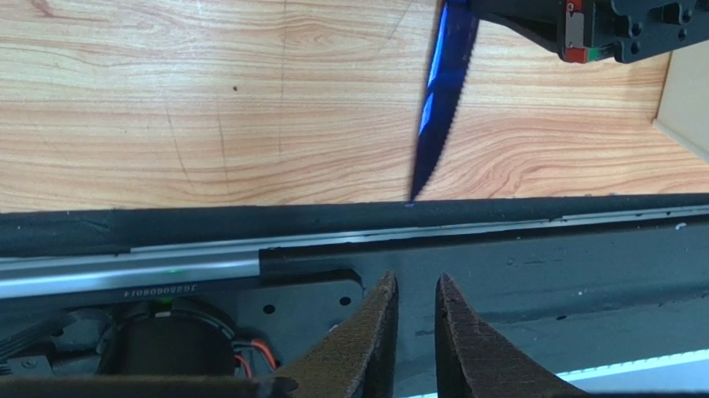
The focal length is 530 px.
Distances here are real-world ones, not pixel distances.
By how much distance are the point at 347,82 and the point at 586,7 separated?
0.415 ft

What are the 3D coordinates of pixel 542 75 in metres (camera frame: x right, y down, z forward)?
(0.093, -0.061, 0.254)

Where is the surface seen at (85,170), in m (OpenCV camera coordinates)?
(-0.117, -0.012, 0.249)

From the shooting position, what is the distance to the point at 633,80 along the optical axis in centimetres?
26.1

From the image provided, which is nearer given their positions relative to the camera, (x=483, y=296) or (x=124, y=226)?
(x=124, y=226)

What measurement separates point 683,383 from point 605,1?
1.271 ft

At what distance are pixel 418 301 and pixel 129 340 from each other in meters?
0.15

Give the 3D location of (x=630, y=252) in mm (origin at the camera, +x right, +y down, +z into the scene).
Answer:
(176, 34, 318)

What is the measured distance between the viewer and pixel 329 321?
0.30m

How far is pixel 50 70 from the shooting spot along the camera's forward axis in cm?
22.6

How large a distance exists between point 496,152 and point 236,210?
13.6 centimetres

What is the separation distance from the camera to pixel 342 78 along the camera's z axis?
0.797 ft

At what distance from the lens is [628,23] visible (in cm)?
13.3

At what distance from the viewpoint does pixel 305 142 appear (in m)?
0.26

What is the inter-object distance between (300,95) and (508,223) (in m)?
0.14

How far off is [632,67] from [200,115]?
21.2cm

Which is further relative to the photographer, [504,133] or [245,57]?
[504,133]

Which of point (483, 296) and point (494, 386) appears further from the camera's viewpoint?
point (483, 296)

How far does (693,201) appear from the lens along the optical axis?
0.32m

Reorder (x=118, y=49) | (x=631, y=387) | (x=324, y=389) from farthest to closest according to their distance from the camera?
1. (x=631, y=387)
2. (x=118, y=49)
3. (x=324, y=389)

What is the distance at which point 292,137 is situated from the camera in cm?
25.3

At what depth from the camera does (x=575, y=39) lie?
141 mm

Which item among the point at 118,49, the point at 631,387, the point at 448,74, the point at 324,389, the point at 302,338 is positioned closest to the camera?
the point at 324,389
